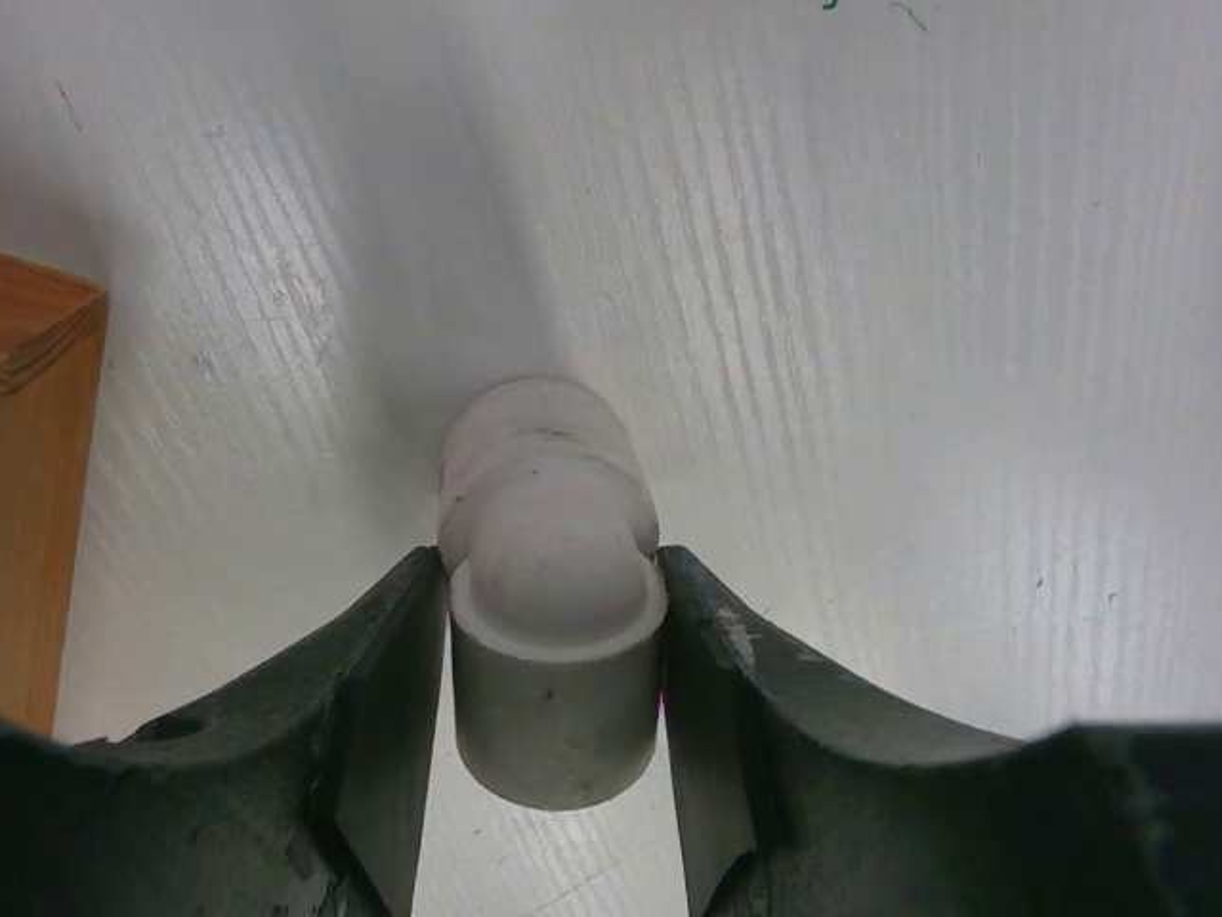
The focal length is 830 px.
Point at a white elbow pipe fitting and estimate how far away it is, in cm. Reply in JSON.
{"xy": [550, 530], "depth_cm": 11.6}
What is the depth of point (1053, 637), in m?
0.20
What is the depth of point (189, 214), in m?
0.13
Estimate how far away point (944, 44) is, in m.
0.13
